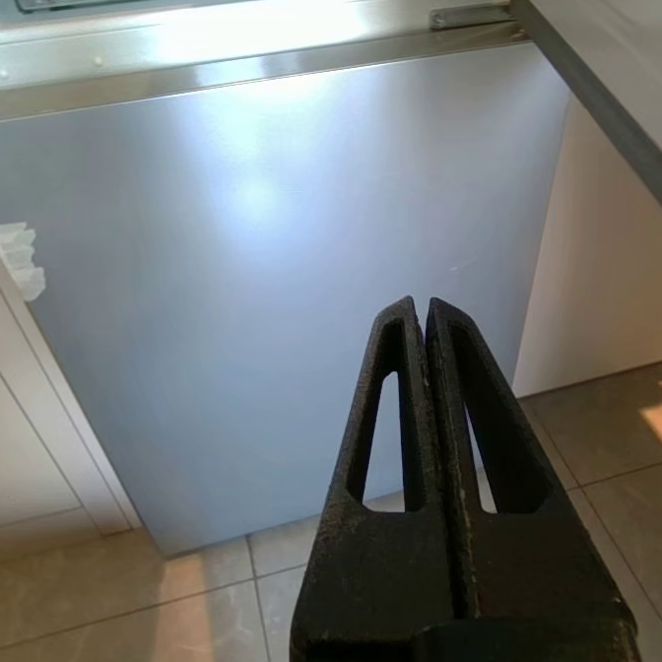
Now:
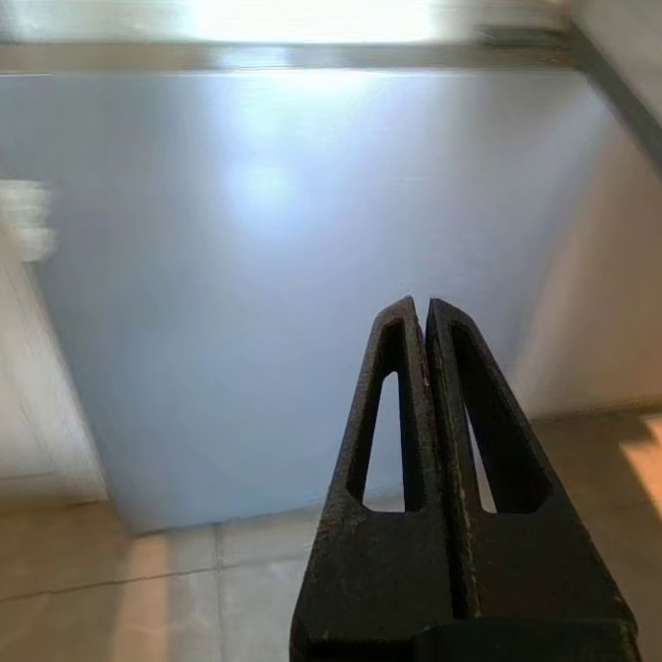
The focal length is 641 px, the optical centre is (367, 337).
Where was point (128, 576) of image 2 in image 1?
[167, 598]
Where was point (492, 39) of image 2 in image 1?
[446, 23]
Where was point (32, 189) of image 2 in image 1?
[21, 231]
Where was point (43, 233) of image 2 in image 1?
[37, 272]
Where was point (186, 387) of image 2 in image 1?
[198, 405]
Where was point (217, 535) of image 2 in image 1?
[249, 547]
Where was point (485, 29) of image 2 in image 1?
[438, 13]
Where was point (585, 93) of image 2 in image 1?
[542, 63]
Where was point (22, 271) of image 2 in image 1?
[25, 311]
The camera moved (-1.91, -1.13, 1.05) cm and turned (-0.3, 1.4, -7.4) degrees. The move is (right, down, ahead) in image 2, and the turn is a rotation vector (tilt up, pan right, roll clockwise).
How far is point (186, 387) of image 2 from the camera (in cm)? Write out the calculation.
Same point in image 1: (198, 405)
Lens distortion: small
Corrected for the turn = (198, 405) rotated by (0.3, -1.4, 7.4) degrees = (174, 379)
Parallax in x = 174 - 186 = -12 px
Pixels from centre = 174 - 367 = -193 px
Depth = (focal length * move right - pixels from centre * move ahead) / parallax = (641 * (-1.91) - (-193) * 1.05) / (-12) = (-1224.31 - (-202.65)) / (-12) = -1021.66 / (-12) = 85.1 cm
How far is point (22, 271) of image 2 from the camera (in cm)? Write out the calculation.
Same point in image 1: (25, 311)
Lens distortion: small
Corrected for the turn = (25, 311) rotated by (0.3, -1.4, 7.4) degrees = (11, 262)
Parallax in x = 11 - 22 = -11 px
Pixels from centre = 11 - 367 = -356 px
Depth = (focal length * move right - pixels from centre * move ahead) / parallax = (641 * (-1.91) - (-356) * 1.05) / (-11) = (-1224.31 - (-373.8)) / (-11) = -850.51 / (-11) = 77.3 cm
